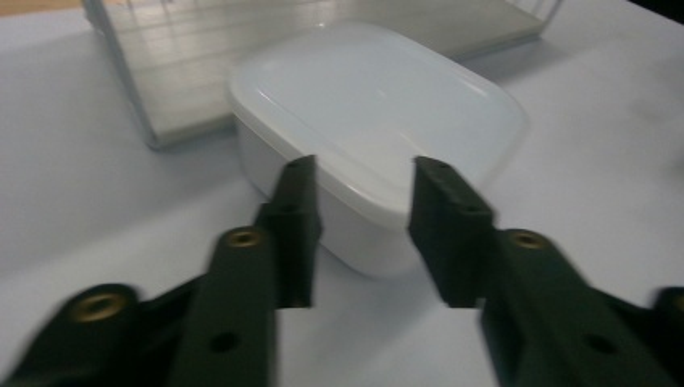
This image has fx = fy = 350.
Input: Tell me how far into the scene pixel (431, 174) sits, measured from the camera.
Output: around 10 centimetres
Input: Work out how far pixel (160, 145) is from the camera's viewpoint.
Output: around 21 centimetres
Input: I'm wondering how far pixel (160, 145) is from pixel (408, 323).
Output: around 17 centimetres
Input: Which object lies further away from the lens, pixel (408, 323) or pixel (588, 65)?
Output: pixel (588, 65)
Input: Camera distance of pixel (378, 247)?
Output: around 15 centimetres
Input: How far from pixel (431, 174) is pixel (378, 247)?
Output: around 7 centimetres
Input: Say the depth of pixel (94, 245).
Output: around 17 centimetres
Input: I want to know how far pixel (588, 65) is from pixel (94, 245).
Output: around 44 centimetres
